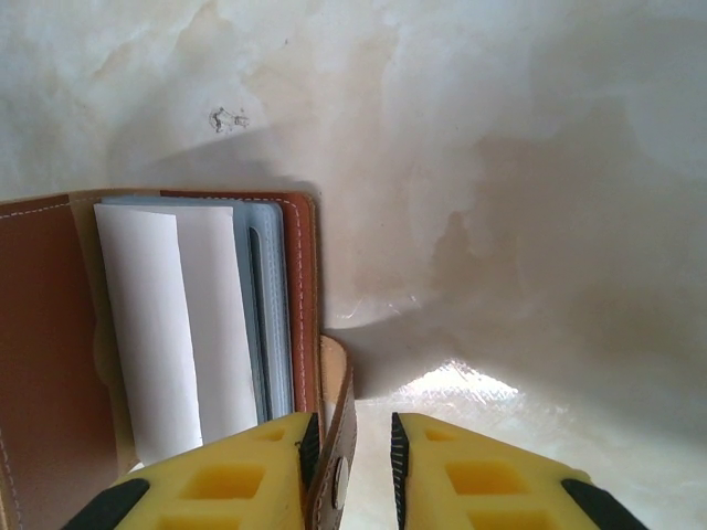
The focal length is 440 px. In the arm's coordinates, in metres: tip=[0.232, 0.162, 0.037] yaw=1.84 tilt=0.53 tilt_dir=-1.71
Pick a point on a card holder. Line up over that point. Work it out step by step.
Card holder: pixel (67, 444)
Going straight down, the gripper lands at: (406, 375)
Offset right in the image ≈ -0.077 m
Offset up in the image ≈ -0.016 m
Image right, in the arm's axes = (cos(yaw), sin(yaw)) = (cos(1.84), sin(1.84)) = (-0.266, 0.964)
Image up, in the arm's axes = (-sin(yaw), cos(yaw)) = (-0.964, -0.266)
Move = offset right × image right + offset up × image up = -0.077 × (-0.266, 0.964) + (-0.016) × (-0.964, -0.266) = (0.036, -0.070) m
New position = tip + move = (0.232, 0.162) + (0.036, -0.070) = (0.268, 0.092) m
Length of the move = √(0.036² + (-0.070)²) = 0.079 m
Lined up already (within 0.02 m)? 0.079 ≥ 0.02, so no
